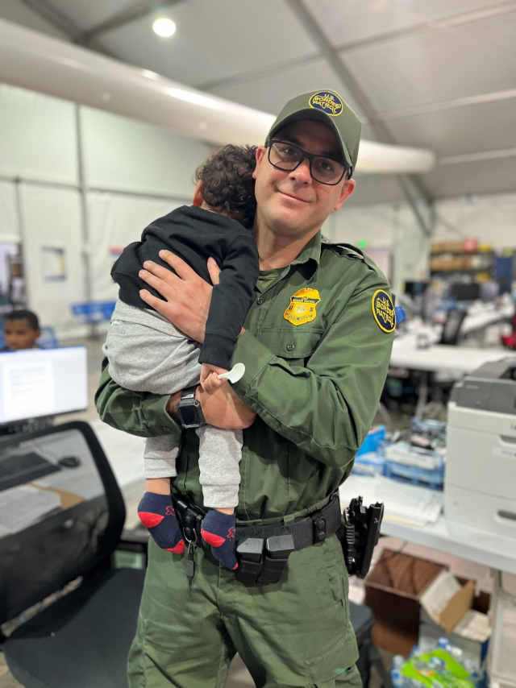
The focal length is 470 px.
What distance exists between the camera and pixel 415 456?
175 centimetres

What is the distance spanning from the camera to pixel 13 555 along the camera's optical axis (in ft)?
4.51

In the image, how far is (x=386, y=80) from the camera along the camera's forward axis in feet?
25.2

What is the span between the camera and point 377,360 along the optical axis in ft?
2.85

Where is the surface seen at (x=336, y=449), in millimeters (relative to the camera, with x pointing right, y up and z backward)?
(137, -184, -826)

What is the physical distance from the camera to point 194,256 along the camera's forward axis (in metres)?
0.92

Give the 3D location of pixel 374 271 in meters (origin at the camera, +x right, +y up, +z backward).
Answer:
(0.24, 0.15, -0.98)

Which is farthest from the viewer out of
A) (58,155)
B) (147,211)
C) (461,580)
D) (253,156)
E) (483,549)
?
(147,211)

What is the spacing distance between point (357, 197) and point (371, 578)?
39.3ft

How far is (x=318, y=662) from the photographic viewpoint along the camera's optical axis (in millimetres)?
917

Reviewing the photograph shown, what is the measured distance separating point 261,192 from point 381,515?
2.49ft

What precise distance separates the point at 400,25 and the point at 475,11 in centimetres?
91

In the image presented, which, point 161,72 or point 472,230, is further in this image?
point 472,230

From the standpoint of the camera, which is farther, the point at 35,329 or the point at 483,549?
the point at 35,329

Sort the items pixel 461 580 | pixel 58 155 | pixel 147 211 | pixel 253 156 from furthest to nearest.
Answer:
pixel 147 211 > pixel 58 155 > pixel 461 580 > pixel 253 156

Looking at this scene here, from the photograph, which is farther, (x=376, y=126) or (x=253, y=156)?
(x=376, y=126)

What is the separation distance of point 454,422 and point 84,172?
27.5 ft

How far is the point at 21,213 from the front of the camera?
24.4ft

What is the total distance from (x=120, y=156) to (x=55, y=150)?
1.32 metres

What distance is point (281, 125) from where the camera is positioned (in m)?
0.92

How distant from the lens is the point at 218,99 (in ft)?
19.2

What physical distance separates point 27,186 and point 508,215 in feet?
35.1

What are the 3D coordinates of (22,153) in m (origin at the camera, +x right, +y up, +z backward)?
(-3.67, 2.98, -7.37)
